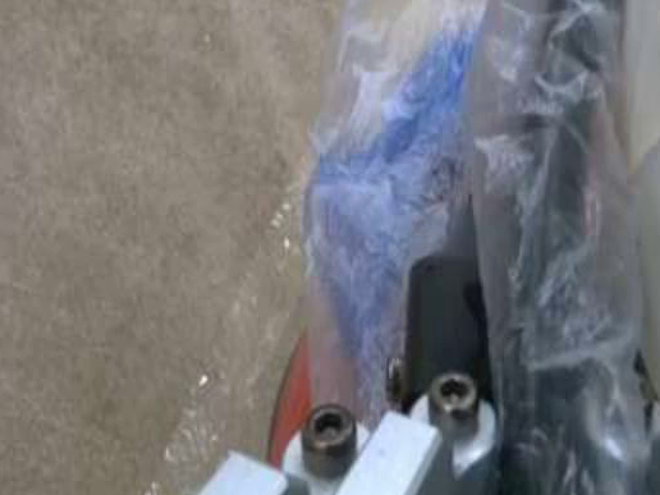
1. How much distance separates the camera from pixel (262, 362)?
Around 0.484 meters.
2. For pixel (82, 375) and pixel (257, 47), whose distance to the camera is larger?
Pixel (257, 47) sits farther back.
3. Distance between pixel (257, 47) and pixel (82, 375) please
0.265 meters
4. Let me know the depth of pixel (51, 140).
I'd estimate 0.530 meters.
